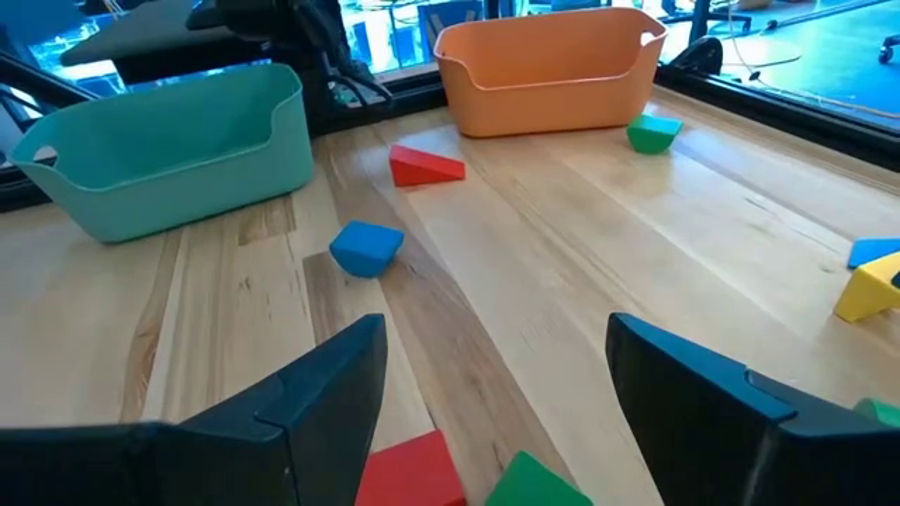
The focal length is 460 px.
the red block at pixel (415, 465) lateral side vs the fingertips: Left.
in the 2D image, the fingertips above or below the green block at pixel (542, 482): Above.
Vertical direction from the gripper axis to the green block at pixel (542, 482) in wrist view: Down.
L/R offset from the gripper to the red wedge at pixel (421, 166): Left: 4 centimeters.
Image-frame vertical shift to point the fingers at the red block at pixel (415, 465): Down.
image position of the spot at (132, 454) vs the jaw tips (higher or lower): Lower.
